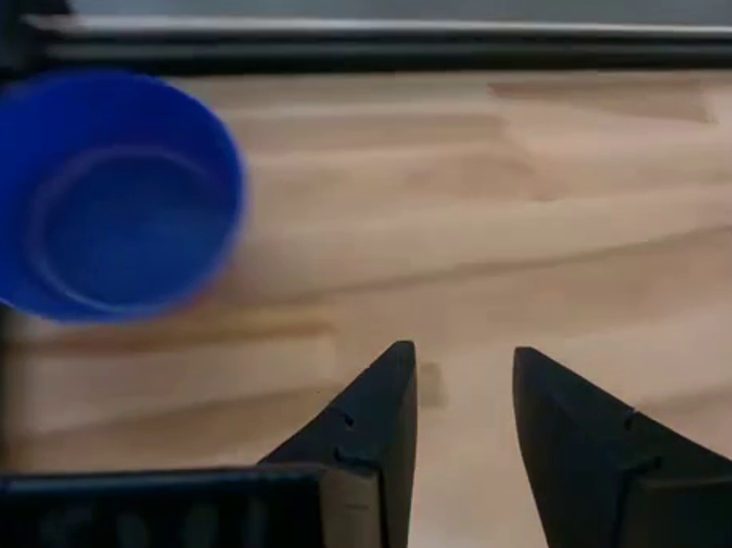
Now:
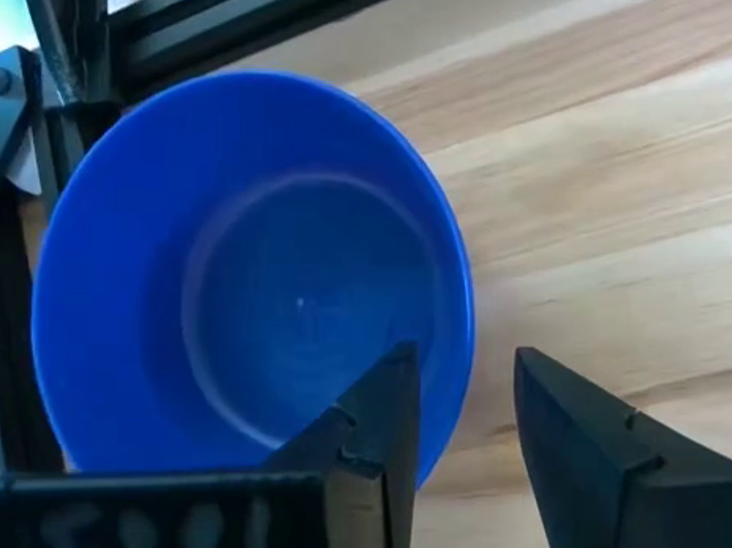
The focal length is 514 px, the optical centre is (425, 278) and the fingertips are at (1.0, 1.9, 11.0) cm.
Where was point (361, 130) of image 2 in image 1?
[205, 126]
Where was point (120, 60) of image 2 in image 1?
[36, 50]
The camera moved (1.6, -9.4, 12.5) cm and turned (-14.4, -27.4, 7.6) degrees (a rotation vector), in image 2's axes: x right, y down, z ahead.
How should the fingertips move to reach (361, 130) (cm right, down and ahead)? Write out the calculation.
Match in image 1: (205, 126)
Lens distortion: small
Without the rotation = (205, 126) rotated by (14.4, 27.4, -7.6) degrees = (428, 8)
Disparity in y = 8 - 130 = -122 px
Pixels from centre = 8 - 278 = -270 px
Depth = (focal length * move down - pixels from centre * move ahead) / disparity = (514 * (-9.4) - (-270) * 12.5) / (-122) = (-4831.6 - (-3375)) / (-122) = -1456.6 / (-122) = 11.9 cm
Right of the camera = (x - centre x) * depth / focal length = (361 - 425) * 11.9 / 514 = -1.5 cm
Down from the camera = (y - centre y) * depth / focal length = (130 - 278) * 11.9 / 514 = -3.4 cm
From the fingertips = (right, down, depth) - fingertips = (-1.5, -3.4, 11.9) - (1.0, 1.9, 11.0) = (-2.5, -5.3, 0.9) cm
If I closed now, would that point be between the fingertips? no
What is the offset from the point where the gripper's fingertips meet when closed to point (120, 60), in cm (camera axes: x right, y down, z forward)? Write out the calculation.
Match in image 1: (36, 50)
Lens distortion: small
Without the rotation = (36, 50) rotated by (14.4, 27.4, -7.6) degrees = (283, -17)
Disparity in x = 283 - 120 = 163 px
Pixels from centre = 283 - 425 = -142 px
Depth = (focal length * move right - pixels from centre * move ahead) / disparity = (514 * 1.6 - (-142) * 12.5) / 163 = (822.4 - (-1775)) / 163 = 2597.4 / 163 = 15.9 cm
Right of the camera: about -9.5 cm
Down from the camera: about -6.9 cm
From the fingertips = (right, down, depth) - fingertips = (-9.5, -6.9, 15.9) - (1.0, 1.9, 11.0) = (-10.5, -8.8, 4.9) cm
If I closed now, would that point be between the fingertips? no
